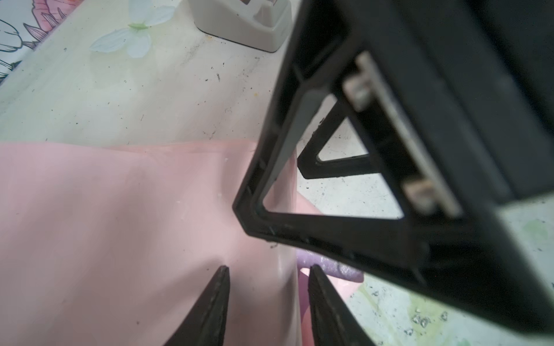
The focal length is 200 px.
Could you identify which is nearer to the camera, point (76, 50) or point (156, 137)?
point (156, 137)

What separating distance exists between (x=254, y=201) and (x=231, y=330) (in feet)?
0.198

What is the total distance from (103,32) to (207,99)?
19.3 cm

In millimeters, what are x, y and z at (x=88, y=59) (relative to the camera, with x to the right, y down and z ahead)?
(-246, -138, 242)

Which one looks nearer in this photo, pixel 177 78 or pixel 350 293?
pixel 350 293

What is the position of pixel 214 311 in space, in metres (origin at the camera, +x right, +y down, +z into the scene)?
(-0.023, 0.048, 0.073)

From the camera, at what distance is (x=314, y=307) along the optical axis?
9.2 centimetres

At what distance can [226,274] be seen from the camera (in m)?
0.089

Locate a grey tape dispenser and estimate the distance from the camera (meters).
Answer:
(255, 25), 0.205 meters

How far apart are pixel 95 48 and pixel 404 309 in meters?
0.430

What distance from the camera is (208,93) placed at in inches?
8.52

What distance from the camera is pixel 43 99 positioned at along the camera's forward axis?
229 mm

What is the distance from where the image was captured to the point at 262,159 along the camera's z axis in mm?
66

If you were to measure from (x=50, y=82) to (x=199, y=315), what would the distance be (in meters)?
0.347

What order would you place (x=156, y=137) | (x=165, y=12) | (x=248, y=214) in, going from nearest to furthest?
1. (x=248, y=214)
2. (x=156, y=137)
3. (x=165, y=12)

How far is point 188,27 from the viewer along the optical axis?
0.804ft

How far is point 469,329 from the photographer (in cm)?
15.0

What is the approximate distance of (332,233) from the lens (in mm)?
57
